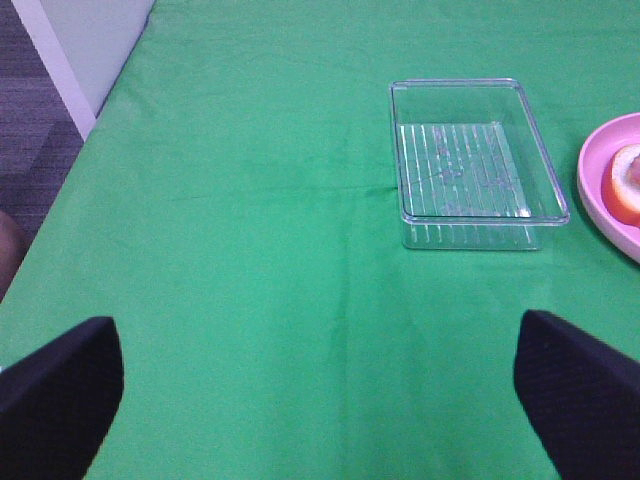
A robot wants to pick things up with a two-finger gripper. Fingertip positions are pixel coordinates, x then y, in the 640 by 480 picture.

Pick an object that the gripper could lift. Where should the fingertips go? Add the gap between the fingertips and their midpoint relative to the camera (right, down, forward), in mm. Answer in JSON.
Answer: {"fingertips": [[498, 154], [559, 161]], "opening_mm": 56, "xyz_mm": [201, -58, 475]}

